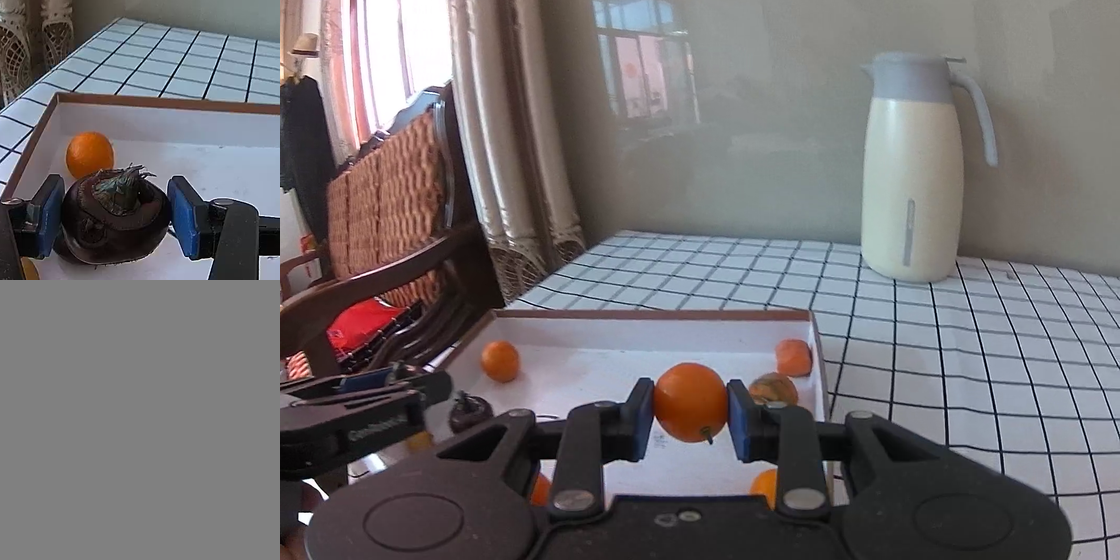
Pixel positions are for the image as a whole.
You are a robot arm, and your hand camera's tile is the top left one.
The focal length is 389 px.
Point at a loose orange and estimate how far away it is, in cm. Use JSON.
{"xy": [89, 155], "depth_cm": 28.1}
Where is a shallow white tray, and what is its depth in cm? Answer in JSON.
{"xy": [222, 108], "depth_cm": 32.8}
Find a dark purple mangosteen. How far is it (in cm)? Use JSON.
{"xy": [115, 218], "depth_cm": 12.6}
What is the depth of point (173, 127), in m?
0.337
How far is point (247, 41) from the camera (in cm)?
57.9
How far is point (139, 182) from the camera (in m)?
0.134
